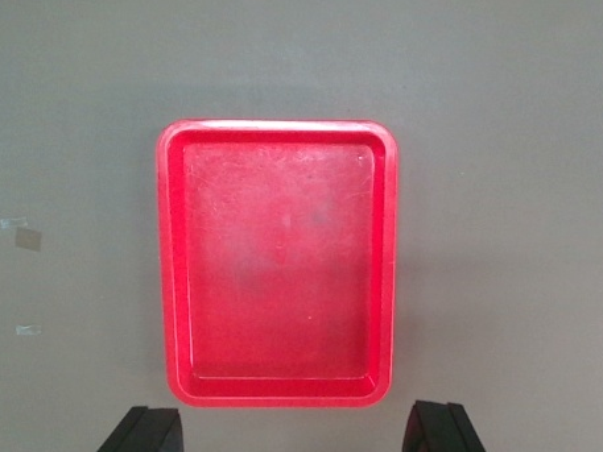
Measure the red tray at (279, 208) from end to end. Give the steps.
True size ≈ 32.9 cm
Edge pixels: (274, 404), (277, 121)
Size in pixels = √((277 - 274)² + (404 - 121)²) = 283 px
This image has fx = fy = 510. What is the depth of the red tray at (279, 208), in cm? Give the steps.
Depth = focal length × true size / size in pixels = 510 × 32.9 / 283 = 59.3 cm
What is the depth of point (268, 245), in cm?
60.2
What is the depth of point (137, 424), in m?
0.193
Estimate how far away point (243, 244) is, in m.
0.601
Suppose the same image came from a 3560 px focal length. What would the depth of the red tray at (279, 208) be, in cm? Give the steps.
Depth = focal length × true size / size in pixels = 3560 × 32.9 / 283 = 413.9 cm
